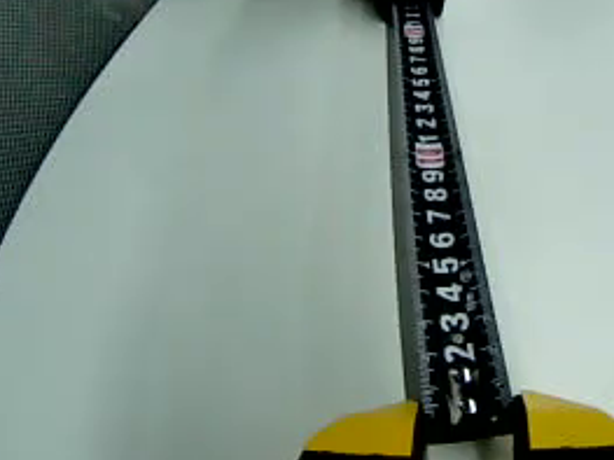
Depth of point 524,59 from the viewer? Point 524,59 lies at roughly 22.6 centimetres from the camera.
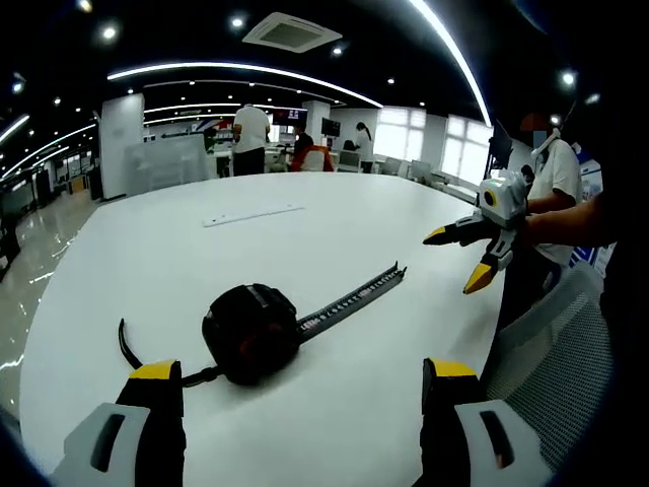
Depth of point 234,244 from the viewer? Point 234,244 lies at roughly 40.1 centimetres from the camera.
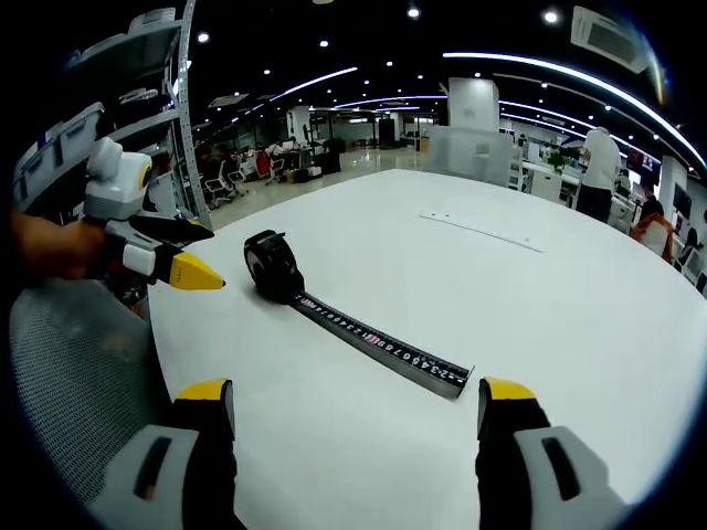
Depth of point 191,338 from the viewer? Point 191,338 lies at roughly 24.4 centimetres from the camera.
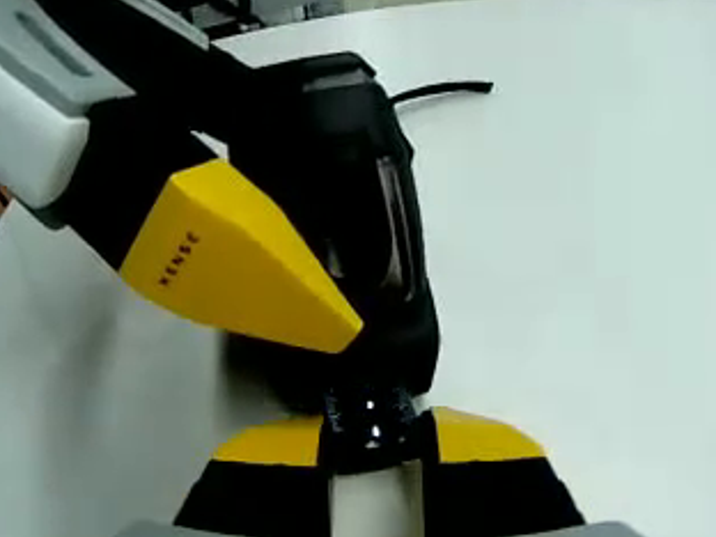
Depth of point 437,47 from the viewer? Point 437,47 lies at roughly 36.1 centimetres from the camera.
